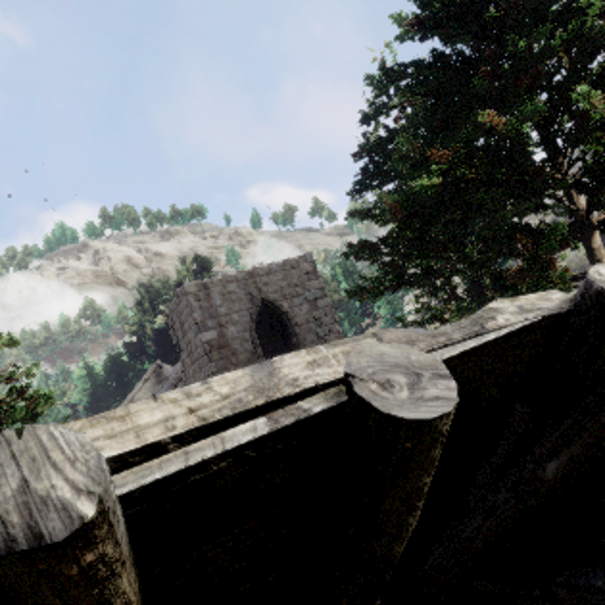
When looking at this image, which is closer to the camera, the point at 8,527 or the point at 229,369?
the point at 8,527

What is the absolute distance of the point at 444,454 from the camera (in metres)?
2.31

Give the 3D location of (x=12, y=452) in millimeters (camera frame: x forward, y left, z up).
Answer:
(1132, 514, -269)

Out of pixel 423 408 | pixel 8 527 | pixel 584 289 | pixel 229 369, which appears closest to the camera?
pixel 8 527

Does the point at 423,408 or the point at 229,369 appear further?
the point at 229,369

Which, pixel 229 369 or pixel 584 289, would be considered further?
pixel 229 369

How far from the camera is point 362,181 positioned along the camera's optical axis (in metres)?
17.8

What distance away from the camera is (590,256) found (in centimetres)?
855

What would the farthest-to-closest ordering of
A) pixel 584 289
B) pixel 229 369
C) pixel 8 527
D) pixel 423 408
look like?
pixel 229 369 > pixel 584 289 > pixel 423 408 > pixel 8 527

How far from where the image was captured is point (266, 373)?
155cm

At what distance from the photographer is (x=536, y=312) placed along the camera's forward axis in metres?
1.89

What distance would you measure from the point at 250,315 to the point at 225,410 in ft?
79.6

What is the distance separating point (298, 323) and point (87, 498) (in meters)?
25.3

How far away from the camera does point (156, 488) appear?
1354mm

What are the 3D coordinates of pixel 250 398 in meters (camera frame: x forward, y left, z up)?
(1.48, 0.12, -0.23)

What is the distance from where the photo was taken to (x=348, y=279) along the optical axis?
74.9 m

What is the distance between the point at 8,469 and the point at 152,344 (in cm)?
6277

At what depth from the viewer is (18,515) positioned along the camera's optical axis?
102 centimetres

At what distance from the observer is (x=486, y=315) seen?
186 centimetres

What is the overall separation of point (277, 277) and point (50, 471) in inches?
1006

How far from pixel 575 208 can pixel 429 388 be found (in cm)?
814

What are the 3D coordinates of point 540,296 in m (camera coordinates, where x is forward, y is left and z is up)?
(1.98, -0.79, 0.02)

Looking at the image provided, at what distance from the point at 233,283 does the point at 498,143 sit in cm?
1945
